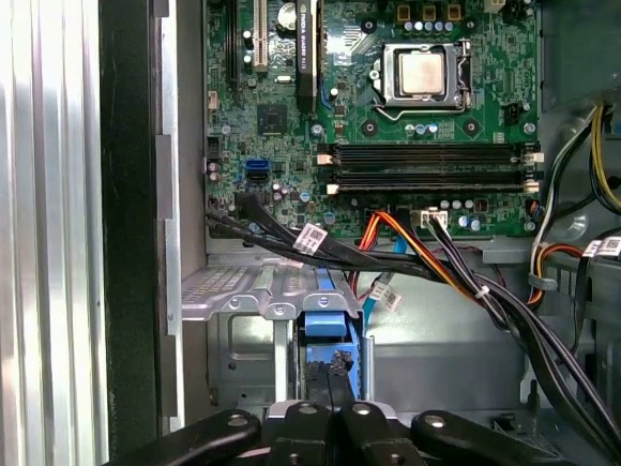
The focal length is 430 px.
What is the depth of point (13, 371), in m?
0.33
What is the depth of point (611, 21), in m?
0.25
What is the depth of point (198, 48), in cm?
29.3
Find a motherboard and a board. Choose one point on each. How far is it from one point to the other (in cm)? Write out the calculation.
Motherboard: at (373, 83), depth ≈ 30.8 cm
Board: at (256, 122), depth ≈ 30.8 cm
Gap across the image ≈ 9.0 cm
Depth gap = 30.8 - 30.8 = 0.0 cm
Distance = sqrt(gap across the image^2 + depth gap^2) = sqrt(9.0^2 + 0.0^2) = 9.0 cm
